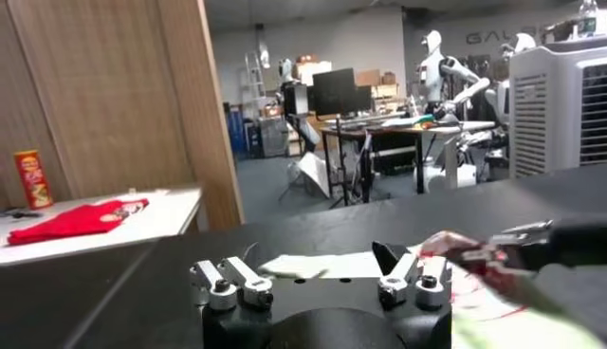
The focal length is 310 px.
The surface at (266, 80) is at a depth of 711 centimetres.
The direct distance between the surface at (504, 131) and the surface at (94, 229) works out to 185 centimetres.
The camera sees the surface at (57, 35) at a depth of 116 centimetres.
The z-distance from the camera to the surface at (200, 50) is 99 centimetres.
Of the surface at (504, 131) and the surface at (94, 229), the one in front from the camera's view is the surface at (94, 229).
